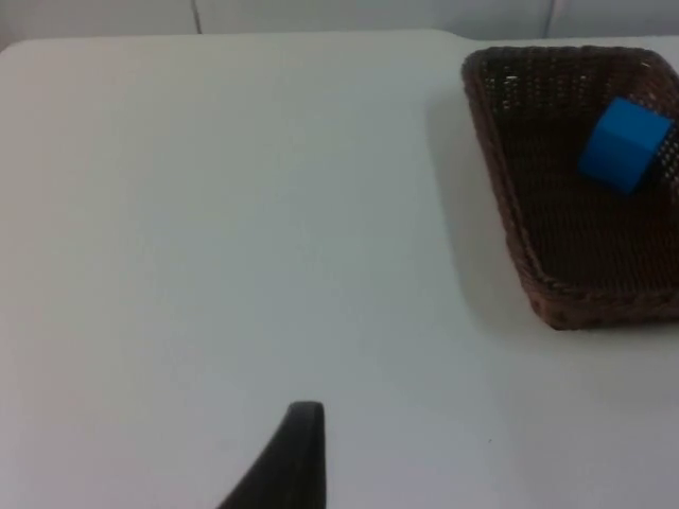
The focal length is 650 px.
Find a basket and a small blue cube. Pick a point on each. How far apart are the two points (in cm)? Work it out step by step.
Basket: pixel (595, 249), depth ≈ 51.7 cm
Small blue cube: pixel (623, 143), depth ≈ 52.1 cm
Offset across the image ≈ 8.7 cm
Depth offset = 52.1 − 51.7 = 0.4 cm
Distance = √(offset across the image² + depth offset²) = √(8.7² + 0.4²) = 8.7 cm
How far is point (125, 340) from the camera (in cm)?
46.5
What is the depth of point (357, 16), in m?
0.73
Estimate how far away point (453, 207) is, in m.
0.56
